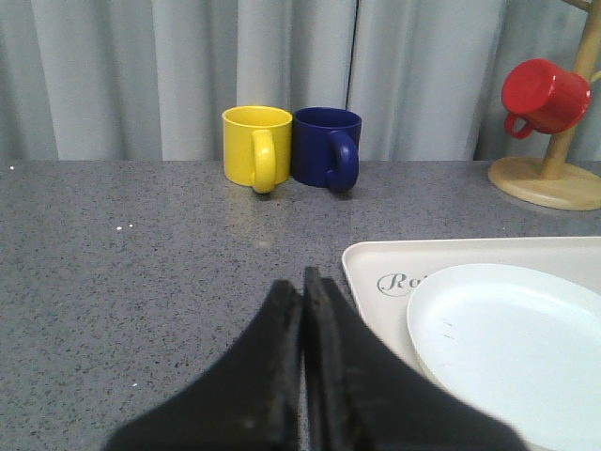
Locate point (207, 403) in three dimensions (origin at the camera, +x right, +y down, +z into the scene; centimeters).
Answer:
(-1.3, 2.8, 6.6)

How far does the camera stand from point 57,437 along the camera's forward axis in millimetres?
271

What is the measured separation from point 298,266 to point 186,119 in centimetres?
29.9

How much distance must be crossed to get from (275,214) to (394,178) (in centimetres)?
19.5

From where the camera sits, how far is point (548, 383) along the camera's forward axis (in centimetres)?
31.9

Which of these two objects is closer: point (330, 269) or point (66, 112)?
point (330, 269)

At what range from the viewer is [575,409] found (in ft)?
0.988

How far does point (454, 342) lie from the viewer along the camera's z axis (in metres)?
0.350

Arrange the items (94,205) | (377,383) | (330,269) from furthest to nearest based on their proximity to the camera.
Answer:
(94,205) → (330,269) → (377,383)

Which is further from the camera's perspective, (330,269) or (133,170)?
(133,170)

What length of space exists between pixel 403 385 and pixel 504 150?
714 millimetres

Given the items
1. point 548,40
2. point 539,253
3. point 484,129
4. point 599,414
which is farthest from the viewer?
point 484,129

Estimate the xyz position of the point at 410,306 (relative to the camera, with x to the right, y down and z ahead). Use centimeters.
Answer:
(8.5, 7.9, 35.9)

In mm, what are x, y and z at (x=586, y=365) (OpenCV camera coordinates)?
(206, 116, 335)

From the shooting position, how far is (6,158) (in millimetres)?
653

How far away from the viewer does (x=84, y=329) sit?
13.71 inches

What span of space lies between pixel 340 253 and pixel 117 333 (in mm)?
213

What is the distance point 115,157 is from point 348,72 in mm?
343

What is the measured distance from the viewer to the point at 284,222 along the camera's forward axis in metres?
0.507

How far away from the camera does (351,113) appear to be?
61.3 centimetres

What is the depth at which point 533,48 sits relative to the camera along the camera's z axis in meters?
0.640

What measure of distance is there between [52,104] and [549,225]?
2.032 ft

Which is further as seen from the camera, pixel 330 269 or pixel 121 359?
pixel 330 269
